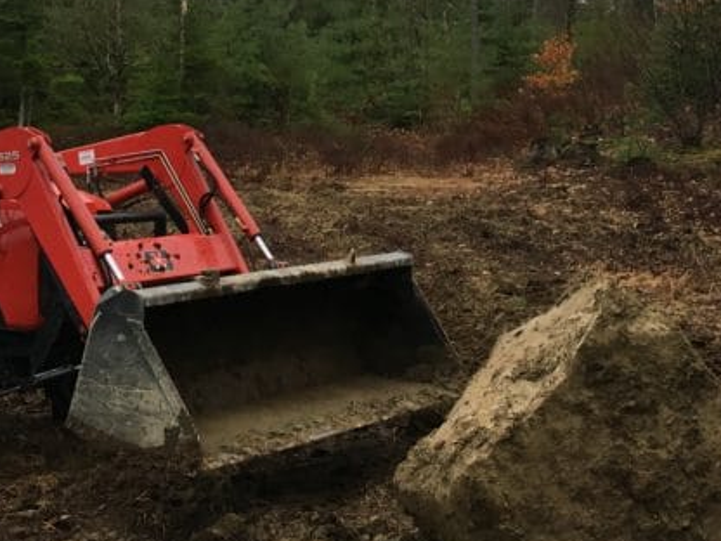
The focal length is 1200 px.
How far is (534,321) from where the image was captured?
13.8 ft

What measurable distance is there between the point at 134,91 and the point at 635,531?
15682 mm

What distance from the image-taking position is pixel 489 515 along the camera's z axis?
354 centimetres

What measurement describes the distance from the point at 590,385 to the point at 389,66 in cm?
2202

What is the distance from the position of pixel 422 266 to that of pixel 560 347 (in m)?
6.07

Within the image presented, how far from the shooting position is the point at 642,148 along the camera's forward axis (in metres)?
17.1

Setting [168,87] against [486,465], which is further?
[168,87]

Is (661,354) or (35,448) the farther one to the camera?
(35,448)

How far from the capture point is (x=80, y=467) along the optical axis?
4.65 metres

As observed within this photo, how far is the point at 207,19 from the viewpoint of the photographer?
19.6 metres

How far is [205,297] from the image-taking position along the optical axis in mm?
4429

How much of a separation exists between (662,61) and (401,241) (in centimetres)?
948

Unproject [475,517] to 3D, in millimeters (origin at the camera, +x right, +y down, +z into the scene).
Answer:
(336, 726, 3563)

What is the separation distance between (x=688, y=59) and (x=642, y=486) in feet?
52.7

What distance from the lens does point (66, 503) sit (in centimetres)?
445

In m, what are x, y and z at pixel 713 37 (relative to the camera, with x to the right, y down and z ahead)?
(5.35, -3.55, 18.53)

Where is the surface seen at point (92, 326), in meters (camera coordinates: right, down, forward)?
(-0.95, 0.20, 4.21)

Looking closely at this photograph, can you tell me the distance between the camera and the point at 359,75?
996 inches

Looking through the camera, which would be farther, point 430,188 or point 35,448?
point 430,188

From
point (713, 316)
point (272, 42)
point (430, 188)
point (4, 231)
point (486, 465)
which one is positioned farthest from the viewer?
point (272, 42)

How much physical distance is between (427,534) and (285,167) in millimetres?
13868

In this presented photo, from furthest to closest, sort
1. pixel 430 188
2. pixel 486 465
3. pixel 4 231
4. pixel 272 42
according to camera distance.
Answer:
pixel 272 42 > pixel 430 188 > pixel 4 231 > pixel 486 465

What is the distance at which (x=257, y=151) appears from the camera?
17.8 meters
